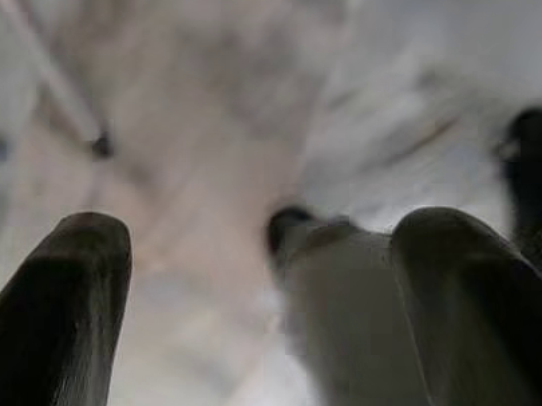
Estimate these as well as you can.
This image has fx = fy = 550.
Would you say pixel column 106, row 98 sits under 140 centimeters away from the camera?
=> Yep.
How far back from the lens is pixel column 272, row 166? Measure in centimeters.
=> The camera is 61 centimeters from pixel column 272, row 166.
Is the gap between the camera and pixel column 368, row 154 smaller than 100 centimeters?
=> Yep.
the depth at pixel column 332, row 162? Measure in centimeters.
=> It's about 61 centimeters away.
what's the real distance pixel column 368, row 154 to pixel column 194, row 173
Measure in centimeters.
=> Roughly 19 centimeters in a straight line.
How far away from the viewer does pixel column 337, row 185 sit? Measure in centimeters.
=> That's 62 centimeters.
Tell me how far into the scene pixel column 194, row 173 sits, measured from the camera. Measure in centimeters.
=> The depth is 61 centimeters.
